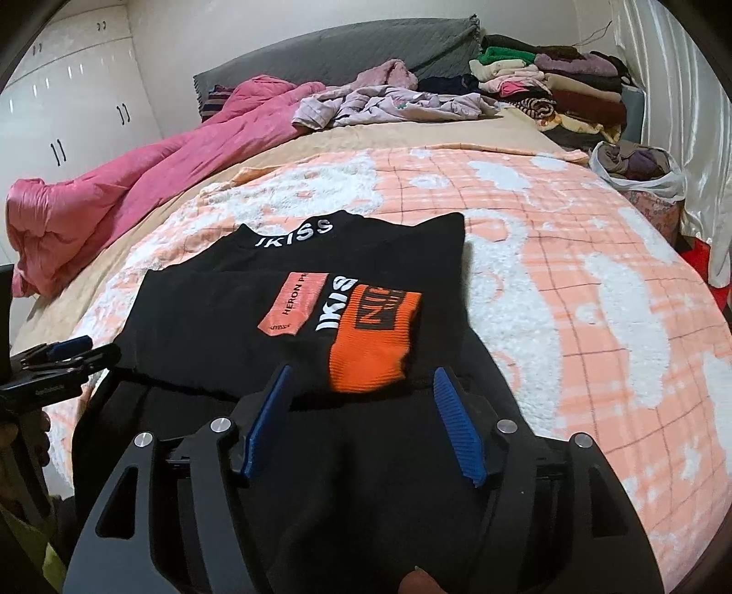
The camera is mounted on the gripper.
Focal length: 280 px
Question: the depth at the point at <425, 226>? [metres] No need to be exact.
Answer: Roughly 0.26 metres from the viewpoint.

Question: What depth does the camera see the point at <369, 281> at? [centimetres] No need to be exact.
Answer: The point at <369, 281> sits about 23 centimetres away.

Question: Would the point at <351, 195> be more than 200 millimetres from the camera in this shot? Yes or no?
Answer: Yes.

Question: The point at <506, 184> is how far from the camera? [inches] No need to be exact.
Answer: About 14 inches from the camera.

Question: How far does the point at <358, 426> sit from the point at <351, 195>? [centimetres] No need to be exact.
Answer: 33 centimetres

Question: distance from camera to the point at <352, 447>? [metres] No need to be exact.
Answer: It's 0.15 metres away.

